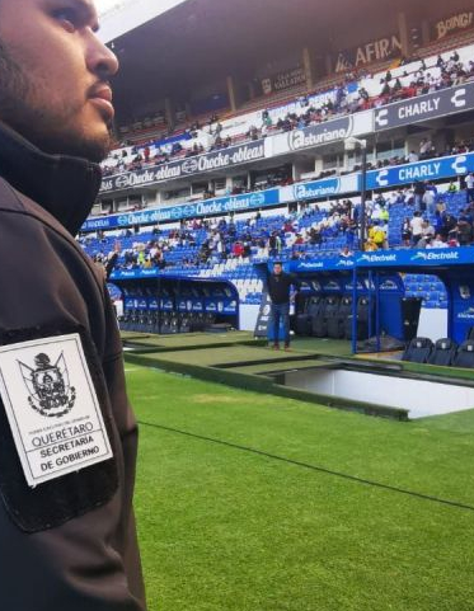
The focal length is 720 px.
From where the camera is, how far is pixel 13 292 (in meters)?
0.73

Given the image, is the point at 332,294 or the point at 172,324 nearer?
the point at 332,294

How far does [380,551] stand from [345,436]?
306 cm

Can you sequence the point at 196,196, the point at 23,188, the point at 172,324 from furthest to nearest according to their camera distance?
the point at 196,196 → the point at 172,324 → the point at 23,188

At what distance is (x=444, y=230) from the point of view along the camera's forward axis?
16926mm

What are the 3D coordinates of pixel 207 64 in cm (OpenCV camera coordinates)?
(-179, -1410, 4373)

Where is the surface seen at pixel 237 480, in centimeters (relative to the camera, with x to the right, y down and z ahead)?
(0, 139, 564)

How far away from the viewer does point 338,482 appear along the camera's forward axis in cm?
554

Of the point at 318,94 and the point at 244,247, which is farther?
the point at 318,94

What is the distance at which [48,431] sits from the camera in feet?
2.39

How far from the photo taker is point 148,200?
46477 millimetres

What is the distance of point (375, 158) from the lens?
30.8 m

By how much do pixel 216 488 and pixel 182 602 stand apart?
196 centimetres

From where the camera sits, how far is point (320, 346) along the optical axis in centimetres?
1672

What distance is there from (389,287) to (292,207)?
1615 cm

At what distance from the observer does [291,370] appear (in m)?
11.7

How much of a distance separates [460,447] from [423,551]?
2.69 m

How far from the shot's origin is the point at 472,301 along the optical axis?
13.5 meters

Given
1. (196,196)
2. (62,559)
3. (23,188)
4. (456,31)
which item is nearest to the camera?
(62,559)

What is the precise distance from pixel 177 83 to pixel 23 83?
48836 millimetres

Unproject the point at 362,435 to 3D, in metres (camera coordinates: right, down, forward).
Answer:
(1.25, 1.30, 7.19)

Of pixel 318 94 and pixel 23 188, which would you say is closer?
pixel 23 188

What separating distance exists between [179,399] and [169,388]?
1.12 metres
